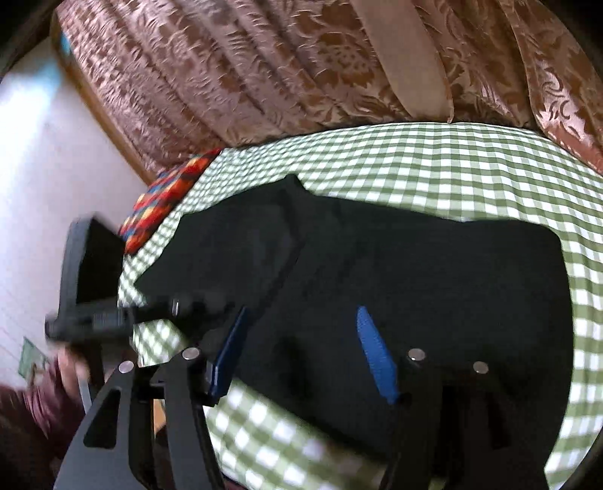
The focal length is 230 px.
[request] How far does the dark pants at [415, 264] lie from the point of view of this shot (cm)?
[reply] The estimated depth of the dark pants at [415, 264] from the camera is 17.0 centimeters.
[request] Find the distance between the green checked cloth at [433, 166] and the camera. I need it in cm.
[reply] From the lens, the green checked cloth at [433, 166] is about 24.6 centimeters away.
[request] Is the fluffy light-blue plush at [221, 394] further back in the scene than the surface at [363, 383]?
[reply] The camera can't see the fluffy light-blue plush from here.
[request] Checking: how far is the surface at [176, 98] from my camera right now (cm)?
[reply] From where the picture was taken, the surface at [176, 98] is about 52.4 centimeters away.
